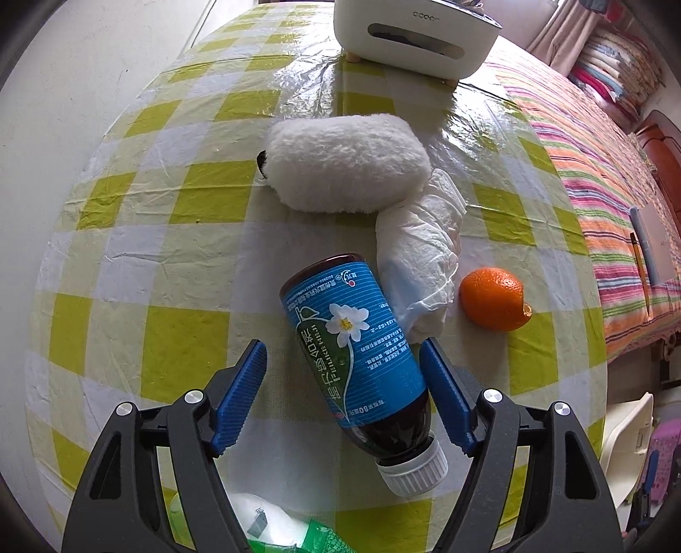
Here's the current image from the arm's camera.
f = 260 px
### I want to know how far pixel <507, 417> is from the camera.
~6.1 cm

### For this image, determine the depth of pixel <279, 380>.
~12.5 cm

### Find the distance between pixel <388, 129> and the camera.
~13.0 cm

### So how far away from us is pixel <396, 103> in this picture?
~21.9 cm

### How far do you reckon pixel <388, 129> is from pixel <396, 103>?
~13.3 cm

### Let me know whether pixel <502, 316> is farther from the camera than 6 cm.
Yes

